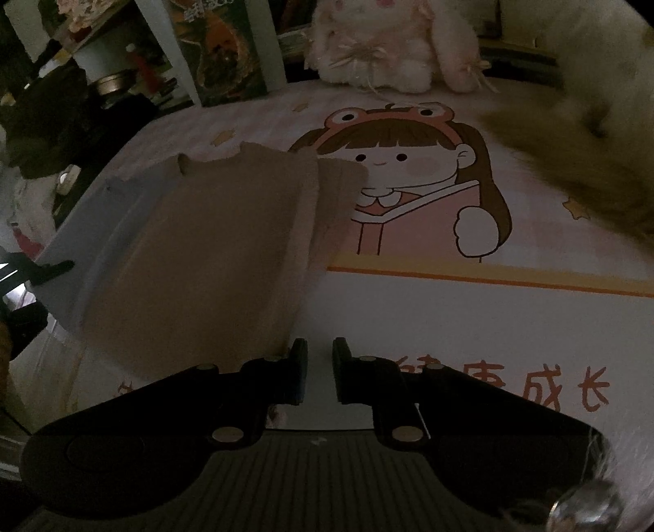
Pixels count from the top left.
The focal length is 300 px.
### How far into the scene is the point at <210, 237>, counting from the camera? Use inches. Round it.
It's roughly 9 inches from the lens.

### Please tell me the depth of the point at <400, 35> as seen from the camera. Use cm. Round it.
The point at <400, 35> sits about 25 centimetres away.

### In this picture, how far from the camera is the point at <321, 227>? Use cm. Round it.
Around 20 centimetres.

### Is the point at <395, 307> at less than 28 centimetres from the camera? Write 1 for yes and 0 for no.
1

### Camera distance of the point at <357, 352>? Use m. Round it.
Looks like 0.16 metres.

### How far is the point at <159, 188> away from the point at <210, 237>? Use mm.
Estimated: 120 millimetres.

